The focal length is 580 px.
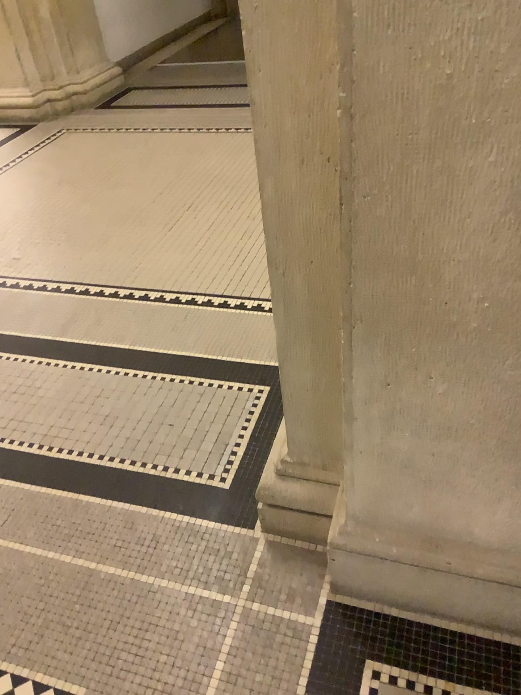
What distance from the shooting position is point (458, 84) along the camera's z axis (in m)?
0.72

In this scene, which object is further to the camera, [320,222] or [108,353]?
[108,353]

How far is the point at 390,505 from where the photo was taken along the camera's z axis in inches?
49.8

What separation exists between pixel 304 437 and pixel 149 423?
787mm

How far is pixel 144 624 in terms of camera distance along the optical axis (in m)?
1.48

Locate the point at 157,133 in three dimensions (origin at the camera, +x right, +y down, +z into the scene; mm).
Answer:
(-840, -1706, 4754)

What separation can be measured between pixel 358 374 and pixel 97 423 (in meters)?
1.30

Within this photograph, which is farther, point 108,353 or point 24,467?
point 108,353

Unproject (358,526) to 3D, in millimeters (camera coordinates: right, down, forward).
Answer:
(229, 432, 1337)

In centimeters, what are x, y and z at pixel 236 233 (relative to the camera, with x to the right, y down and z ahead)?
(-13, -58, 313)

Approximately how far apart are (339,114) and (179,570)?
1.28 meters

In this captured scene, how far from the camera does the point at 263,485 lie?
1.55 m

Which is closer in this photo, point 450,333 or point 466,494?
point 450,333

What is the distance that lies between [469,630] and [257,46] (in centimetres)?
135

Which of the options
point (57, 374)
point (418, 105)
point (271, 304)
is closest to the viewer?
point (418, 105)

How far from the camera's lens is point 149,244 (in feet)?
10.3

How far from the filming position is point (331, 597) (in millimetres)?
1492

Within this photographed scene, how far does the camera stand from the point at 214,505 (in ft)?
5.72

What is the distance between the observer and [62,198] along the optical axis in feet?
12.5

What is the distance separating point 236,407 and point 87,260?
57.8 inches

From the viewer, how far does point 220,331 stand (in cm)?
244

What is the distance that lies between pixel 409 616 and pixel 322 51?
1.28m

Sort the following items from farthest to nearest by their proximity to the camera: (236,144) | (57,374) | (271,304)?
(236,144)
(57,374)
(271,304)
